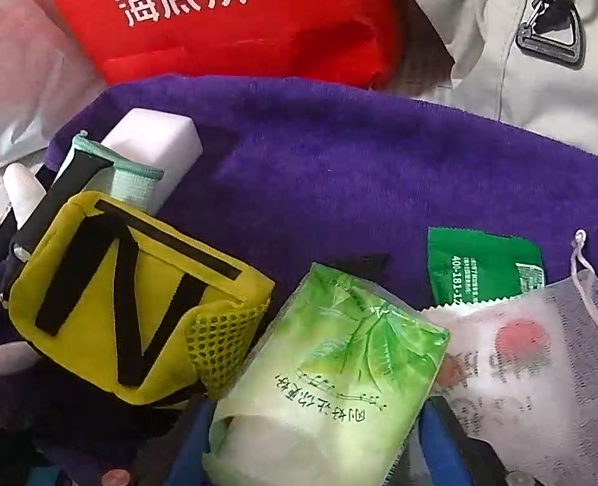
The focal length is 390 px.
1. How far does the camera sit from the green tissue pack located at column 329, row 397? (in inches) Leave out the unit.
4.2
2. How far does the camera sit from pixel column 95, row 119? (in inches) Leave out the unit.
9.7
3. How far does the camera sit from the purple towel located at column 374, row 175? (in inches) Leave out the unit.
7.7
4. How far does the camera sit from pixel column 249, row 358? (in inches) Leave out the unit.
4.8
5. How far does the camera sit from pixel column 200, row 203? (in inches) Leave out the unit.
8.3
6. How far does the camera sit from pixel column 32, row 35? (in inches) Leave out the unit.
9.3
